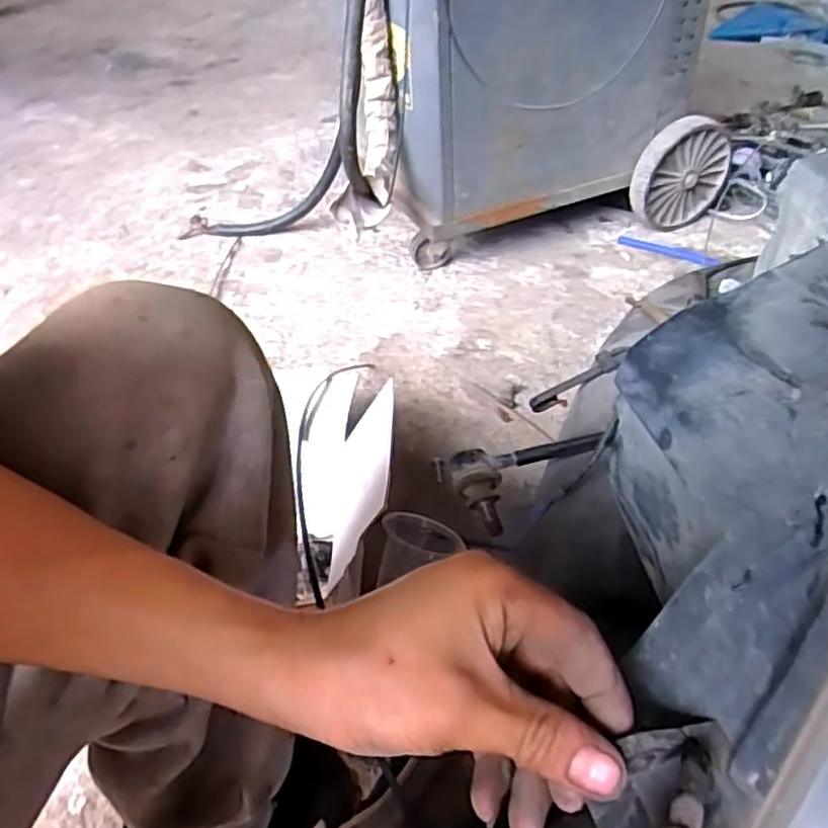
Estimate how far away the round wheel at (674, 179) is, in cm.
119.7
